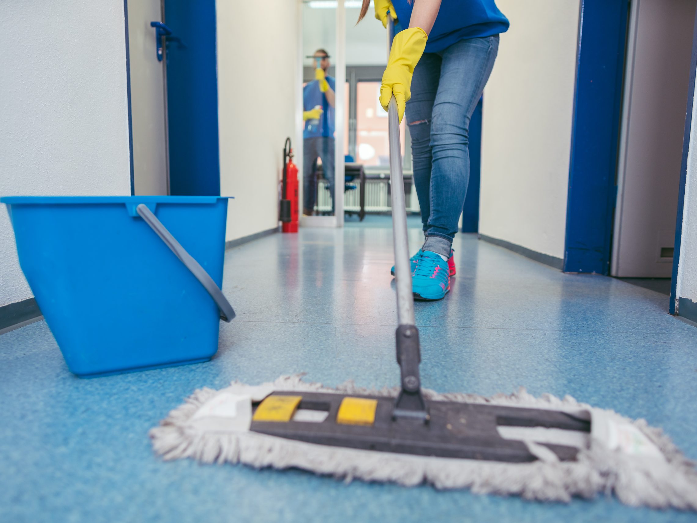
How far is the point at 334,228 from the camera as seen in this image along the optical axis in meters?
4.33

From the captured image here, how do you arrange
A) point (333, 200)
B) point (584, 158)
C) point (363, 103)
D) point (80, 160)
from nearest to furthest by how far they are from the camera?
1. point (80, 160)
2. point (584, 158)
3. point (333, 200)
4. point (363, 103)

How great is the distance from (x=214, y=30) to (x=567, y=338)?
1.99 m

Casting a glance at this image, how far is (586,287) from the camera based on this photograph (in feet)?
4.89

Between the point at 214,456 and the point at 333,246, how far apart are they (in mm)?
2214

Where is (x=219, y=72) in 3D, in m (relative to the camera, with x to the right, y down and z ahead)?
(-0.61, -0.90, 2.22)

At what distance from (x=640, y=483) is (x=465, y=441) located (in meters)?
0.15

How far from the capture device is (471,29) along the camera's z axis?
1231 mm

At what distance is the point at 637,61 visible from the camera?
1592mm

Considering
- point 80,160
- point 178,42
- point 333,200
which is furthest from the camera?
point 333,200

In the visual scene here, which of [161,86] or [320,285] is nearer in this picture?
[320,285]

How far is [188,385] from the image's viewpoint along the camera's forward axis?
2.12 ft

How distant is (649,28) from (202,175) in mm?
1838

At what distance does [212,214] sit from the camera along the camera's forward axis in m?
0.68

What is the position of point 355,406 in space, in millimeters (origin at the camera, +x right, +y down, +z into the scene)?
(7, 156, 511)

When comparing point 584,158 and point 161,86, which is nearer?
point 584,158

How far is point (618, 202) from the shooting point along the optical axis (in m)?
1.67

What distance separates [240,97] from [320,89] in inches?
76.1

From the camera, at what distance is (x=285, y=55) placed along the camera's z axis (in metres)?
4.02

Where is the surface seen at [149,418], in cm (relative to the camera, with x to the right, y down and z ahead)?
(-23, 18, 55)

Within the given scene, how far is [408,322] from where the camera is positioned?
546 millimetres

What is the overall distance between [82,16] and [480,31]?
97 centimetres
